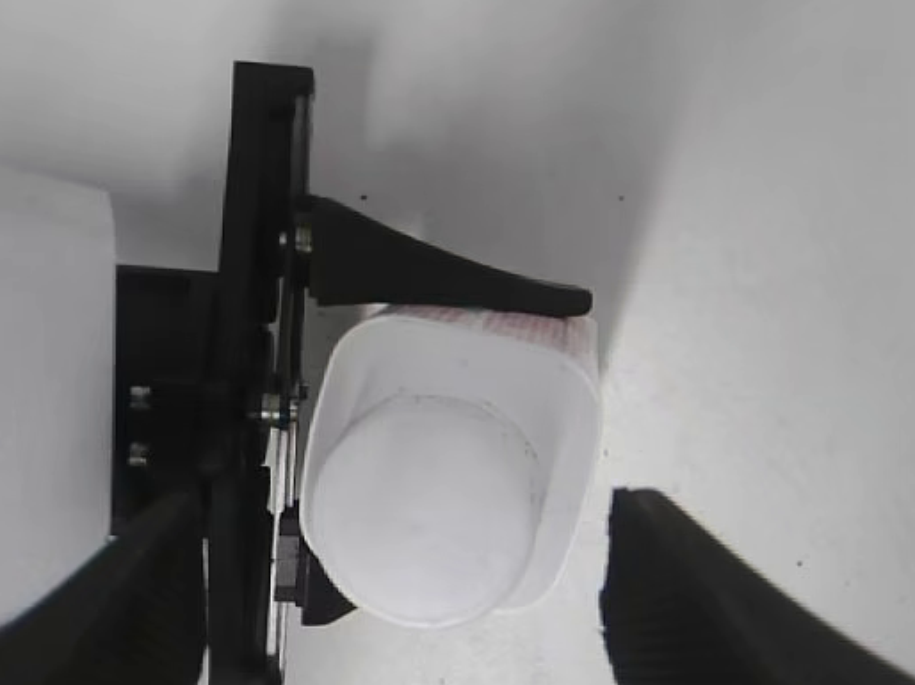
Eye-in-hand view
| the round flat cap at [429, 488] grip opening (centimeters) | 3.9 |
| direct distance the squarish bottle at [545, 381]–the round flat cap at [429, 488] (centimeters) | 3.5 |
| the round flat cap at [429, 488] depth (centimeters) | 14.6 |
